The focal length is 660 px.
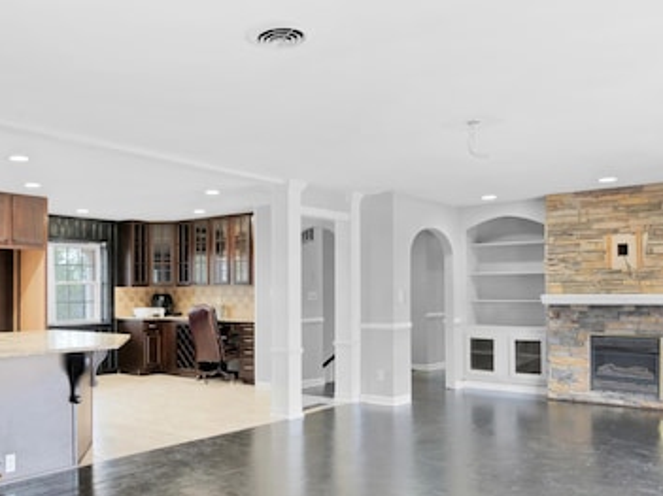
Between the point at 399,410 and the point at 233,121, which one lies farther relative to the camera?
the point at 399,410

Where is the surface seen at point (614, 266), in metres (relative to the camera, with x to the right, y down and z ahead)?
(3.13, 0.24, 7.68)

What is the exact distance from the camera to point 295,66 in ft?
11.8

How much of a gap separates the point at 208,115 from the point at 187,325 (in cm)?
567

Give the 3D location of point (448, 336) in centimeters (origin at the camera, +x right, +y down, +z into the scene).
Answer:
(159, 124, 914)

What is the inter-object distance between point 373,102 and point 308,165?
1.99 meters

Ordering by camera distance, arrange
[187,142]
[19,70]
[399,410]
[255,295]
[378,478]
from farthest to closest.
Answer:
[255,295] → [399,410] → [187,142] → [378,478] → [19,70]

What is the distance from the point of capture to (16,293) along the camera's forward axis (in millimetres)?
7662

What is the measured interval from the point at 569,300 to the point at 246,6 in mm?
6179

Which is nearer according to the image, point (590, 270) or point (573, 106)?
point (573, 106)

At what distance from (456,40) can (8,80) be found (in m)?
2.41

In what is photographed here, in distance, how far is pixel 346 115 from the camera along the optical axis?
460 cm

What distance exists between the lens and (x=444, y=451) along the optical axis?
5.29m

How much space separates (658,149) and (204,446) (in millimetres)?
4547

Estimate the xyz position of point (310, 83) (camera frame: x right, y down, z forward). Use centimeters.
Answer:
(-13, -93, 390)

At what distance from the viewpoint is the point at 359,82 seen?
12.8 ft

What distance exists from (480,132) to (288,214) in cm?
247

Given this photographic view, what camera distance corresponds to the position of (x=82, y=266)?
32.3 ft

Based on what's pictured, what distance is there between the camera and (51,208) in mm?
8695

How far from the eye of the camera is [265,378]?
8938mm

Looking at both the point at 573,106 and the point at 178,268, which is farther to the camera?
the point at 178,268

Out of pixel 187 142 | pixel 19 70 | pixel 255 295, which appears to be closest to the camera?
pixel 19 70

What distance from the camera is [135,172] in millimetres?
6400
